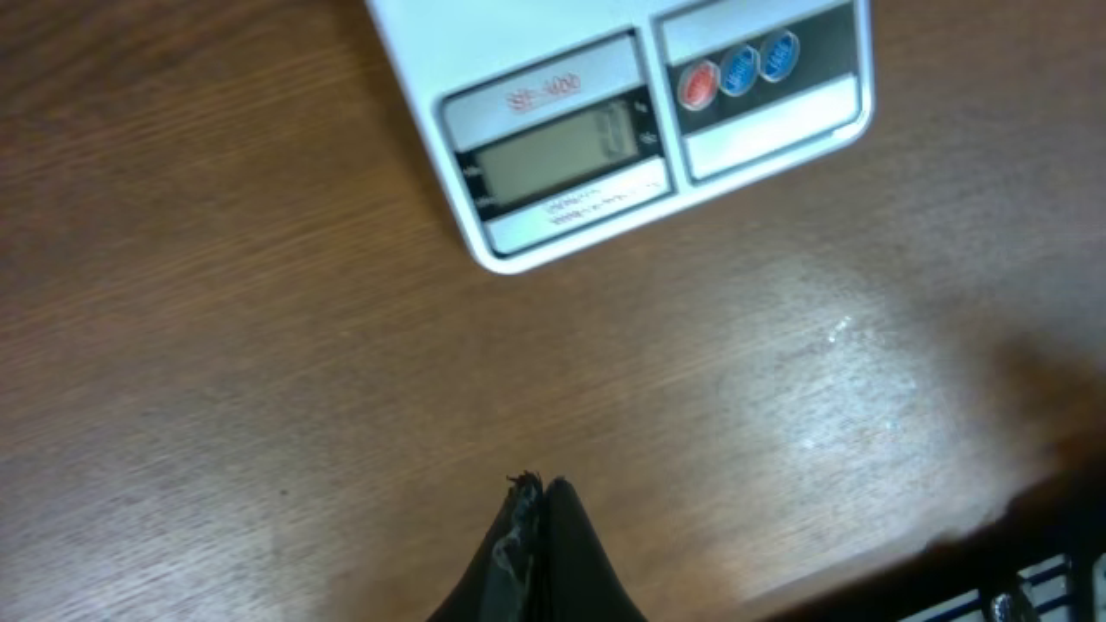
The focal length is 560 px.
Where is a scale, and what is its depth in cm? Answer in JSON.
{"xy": [609, 109], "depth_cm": 18.2}
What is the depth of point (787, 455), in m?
0.251
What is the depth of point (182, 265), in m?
0.192
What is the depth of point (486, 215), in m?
0.187
